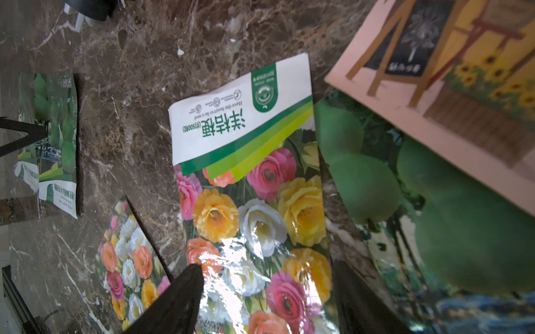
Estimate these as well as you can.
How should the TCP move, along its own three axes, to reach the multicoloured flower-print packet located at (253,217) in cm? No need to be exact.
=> left 1, up 1, forward 3
